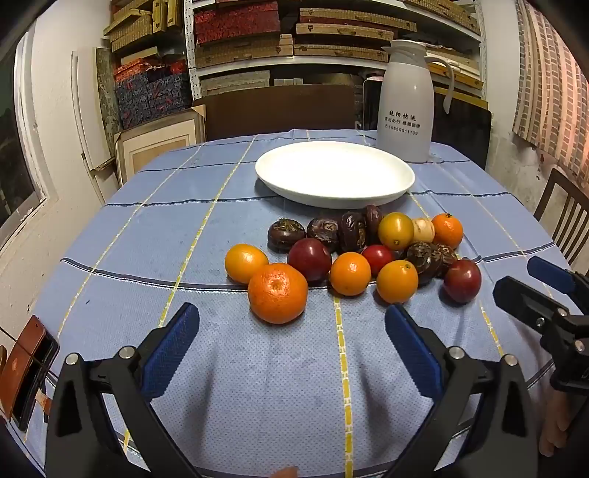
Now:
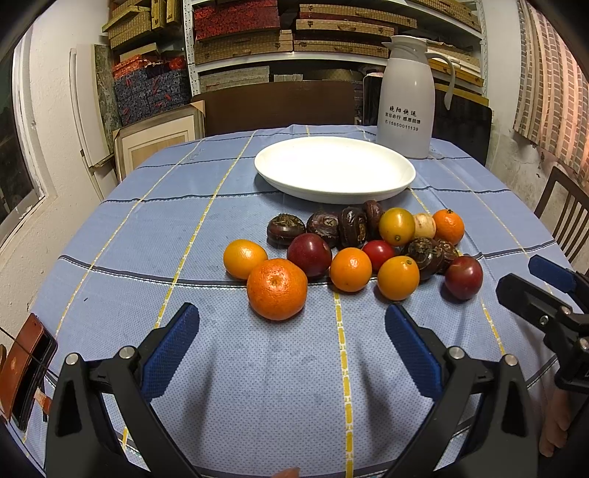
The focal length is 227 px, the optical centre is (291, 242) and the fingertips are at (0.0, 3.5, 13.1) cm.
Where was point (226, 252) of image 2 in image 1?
[227, 256]
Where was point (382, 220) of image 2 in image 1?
[381, 225]
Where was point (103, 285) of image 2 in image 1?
[105, 289]
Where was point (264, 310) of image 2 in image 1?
[265, 314]
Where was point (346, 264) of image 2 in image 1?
[345, 268]
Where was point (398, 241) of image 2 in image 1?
[397, 245]
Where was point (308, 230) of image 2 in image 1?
[308, 235]
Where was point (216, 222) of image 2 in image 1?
[217, 226]
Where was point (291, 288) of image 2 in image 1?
[292, 291]
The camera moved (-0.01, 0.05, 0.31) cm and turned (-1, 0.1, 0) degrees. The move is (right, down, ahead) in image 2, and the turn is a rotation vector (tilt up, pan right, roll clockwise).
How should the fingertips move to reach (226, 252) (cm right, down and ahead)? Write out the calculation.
In image 1: (227, 256)
Lens distortion: small
With the camera's turn undone = (227, 256) rotated by (1, -0.1, 0) degrees = (227, 252)
Shift in x = 227 - 226 = 1 px, too small to triangulate
Estimated depth ~ 19.5 cm
Right of the camera = (x - centre x) * depth / focal length = (226 - 291) * 19.5 / 227 = -5.6 cm
Down from the camera = (y - centre y) * depth / focal length = (252 - 242) * 19.5 / 227 = 0.9 cm
Offset = (right, down, depth) - fingertips = (-5.6, 0.9, 19.5) - (0.0, 3.5, 13.1) = (-5.6, -2.6, 6.4) cm
Between the fingers? no
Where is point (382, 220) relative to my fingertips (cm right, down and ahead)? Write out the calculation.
In image 1: (381, 225)
Lens distortion: small
With the camera's turn undone = (381, 225) rotated by (1, -0.1, 0) degrees = (381, 221)
Shift in x = 381 - 382 = -1 px, too small to triangulate
Estimated depth ~ 20.1 cm
Right of the camera ~ 8.6 cm
Down from the camera ~ -2.0 cm
Offset = (right, down, depth) - fingertips = (8.6, -2.0, 20.1) - (0.0, 3.5, 13.1) = (8.6, -5.5, 7.0) cm
Between the fingers? no
